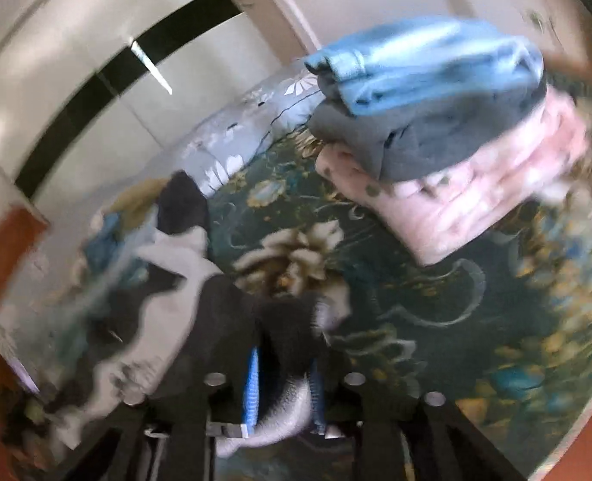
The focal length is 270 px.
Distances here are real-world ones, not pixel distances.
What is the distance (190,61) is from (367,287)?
1.83 m

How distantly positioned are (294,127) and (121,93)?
4.986 feet

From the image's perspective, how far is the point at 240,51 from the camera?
4.729 ft

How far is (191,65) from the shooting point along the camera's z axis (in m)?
1.37

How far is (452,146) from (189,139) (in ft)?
3.92

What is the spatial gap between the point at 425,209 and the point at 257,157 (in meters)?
0.43

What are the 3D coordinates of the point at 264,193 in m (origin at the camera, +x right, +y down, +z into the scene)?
(-0.049, -0.076, 0.419)

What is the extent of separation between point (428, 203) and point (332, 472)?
0.20 meters

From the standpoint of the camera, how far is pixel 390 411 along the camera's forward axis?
0.204ft

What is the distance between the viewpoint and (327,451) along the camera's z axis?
0.14 m

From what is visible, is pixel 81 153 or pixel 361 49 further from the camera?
pixel 81 153

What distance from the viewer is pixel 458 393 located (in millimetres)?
123

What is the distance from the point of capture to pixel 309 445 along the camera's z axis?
146mm

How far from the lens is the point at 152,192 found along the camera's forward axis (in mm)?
565

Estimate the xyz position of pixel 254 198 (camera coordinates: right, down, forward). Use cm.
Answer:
(-6.6, -6.8, 42.5)

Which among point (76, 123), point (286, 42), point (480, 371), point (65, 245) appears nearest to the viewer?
point (480, 371)

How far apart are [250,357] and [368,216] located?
0.21 m

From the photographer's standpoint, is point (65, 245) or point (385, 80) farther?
point (65, 245)

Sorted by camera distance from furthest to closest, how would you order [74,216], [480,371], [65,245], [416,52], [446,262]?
[74,216] > [65,245] > [446,262] > [416,52] > [480,371]

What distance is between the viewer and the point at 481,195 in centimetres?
16.4

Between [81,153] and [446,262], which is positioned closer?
[446,262]

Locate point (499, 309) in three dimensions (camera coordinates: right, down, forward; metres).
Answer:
(0.143, 0.044, 0.141)

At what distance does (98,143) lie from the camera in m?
1.34
